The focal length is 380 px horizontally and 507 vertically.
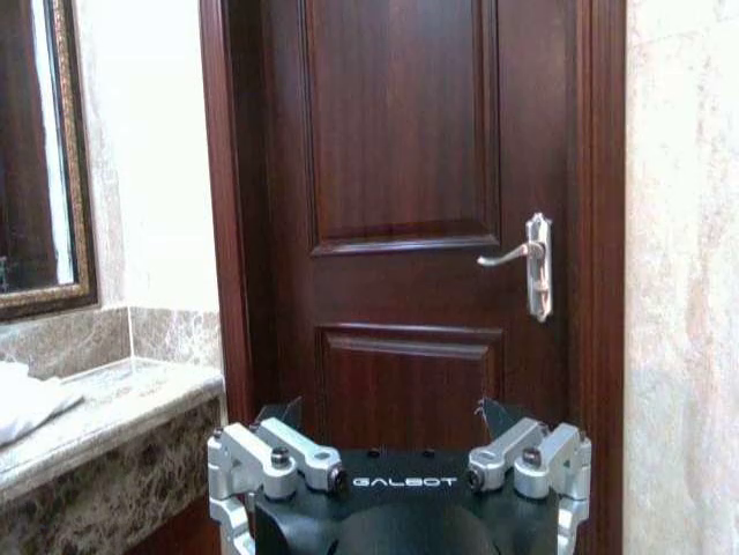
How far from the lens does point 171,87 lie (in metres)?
0.97

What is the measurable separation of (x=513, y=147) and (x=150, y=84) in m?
0.93

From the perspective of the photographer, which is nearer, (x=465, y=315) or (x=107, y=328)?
(x=465, y=315)

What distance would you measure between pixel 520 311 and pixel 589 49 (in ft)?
1.14

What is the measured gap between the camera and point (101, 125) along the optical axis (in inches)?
41.14

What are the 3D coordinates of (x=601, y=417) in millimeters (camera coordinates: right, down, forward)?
(344, 155, 579)

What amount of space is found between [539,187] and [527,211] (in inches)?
1.47

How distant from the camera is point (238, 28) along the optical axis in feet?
2.88

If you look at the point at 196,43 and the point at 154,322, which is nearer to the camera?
the point at 196,43

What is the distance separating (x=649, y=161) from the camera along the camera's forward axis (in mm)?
544

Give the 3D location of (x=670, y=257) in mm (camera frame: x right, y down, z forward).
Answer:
(421, -28, 542)

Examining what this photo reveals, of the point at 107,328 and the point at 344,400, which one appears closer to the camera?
the point at 344,400

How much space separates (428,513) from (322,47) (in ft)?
2.94

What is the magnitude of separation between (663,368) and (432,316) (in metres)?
0.40

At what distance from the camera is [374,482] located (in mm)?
133

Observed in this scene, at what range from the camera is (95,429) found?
2.252 feet

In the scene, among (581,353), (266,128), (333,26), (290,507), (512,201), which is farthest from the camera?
(266,128)

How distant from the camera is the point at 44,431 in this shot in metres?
0.69

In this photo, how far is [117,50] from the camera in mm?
1055

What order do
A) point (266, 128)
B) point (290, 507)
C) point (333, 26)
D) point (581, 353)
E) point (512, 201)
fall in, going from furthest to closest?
point (266, 128) > point (333, 26) > point (512, 201) > point (581, 353) > point (290, 507)

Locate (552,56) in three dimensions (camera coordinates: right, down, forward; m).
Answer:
(0.312, -0.301, 0.670)

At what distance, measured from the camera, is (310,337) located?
37.46 inches

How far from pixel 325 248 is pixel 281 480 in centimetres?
80.0
